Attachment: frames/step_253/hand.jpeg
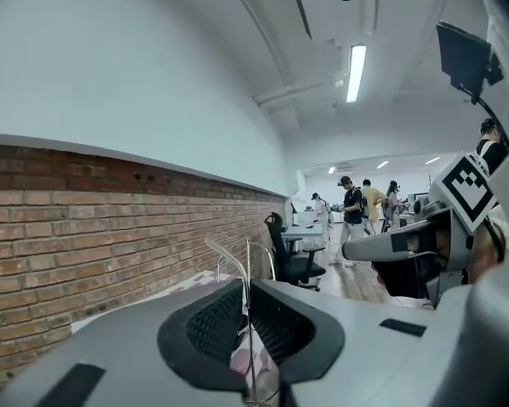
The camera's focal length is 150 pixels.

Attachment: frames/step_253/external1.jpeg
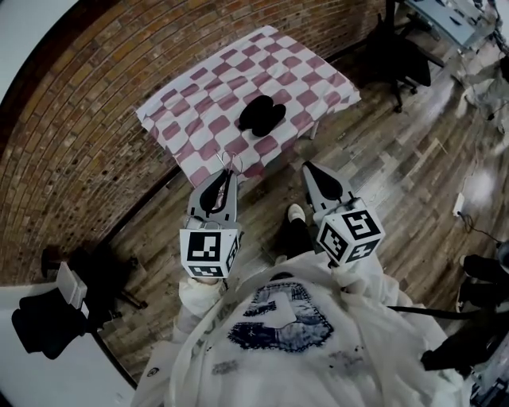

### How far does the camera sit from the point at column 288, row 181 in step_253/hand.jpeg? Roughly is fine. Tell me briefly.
Roughly 3.4 m from the viewpoint.

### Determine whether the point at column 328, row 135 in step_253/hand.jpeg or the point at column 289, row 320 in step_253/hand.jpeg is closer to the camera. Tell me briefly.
The point at column 289, row 320 in step_253/hand.jpeg.

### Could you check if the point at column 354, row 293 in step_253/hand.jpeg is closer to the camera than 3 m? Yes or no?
Yes.

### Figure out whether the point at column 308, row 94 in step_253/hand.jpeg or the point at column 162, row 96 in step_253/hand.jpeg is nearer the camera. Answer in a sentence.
The closer one is the point at column 162, row 96 in step_253/hand.jpeg.

